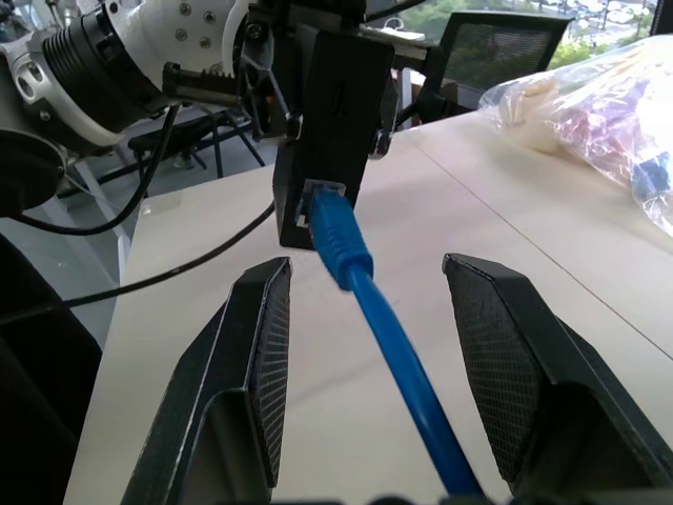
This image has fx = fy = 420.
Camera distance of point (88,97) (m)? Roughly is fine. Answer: 0.21 meters
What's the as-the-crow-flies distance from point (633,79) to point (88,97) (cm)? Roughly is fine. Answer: 50 centimeters
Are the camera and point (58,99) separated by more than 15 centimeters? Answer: yes
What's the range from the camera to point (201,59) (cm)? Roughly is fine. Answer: 20 centimeters
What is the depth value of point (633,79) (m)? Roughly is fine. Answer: 0.43 meters
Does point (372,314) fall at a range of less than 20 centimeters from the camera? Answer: yes
